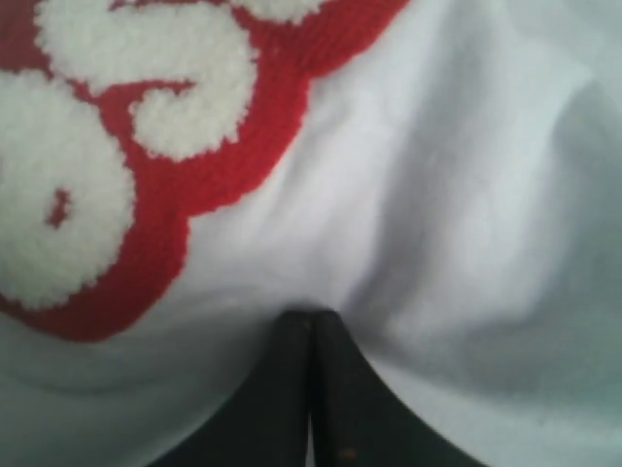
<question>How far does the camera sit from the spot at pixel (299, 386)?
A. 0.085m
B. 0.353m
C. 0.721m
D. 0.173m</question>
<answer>A</answer>
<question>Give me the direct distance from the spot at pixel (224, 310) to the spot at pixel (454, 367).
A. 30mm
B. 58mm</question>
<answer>B</answer>
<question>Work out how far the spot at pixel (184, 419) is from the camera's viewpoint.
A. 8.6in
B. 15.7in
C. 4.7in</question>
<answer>C</answer>
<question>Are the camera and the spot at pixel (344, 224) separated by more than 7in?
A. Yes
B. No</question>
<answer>B</answer>
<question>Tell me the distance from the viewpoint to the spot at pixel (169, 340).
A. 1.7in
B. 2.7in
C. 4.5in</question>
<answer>C</answer>
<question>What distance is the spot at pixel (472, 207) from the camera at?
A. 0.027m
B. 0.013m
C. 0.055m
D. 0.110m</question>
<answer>D</answer>
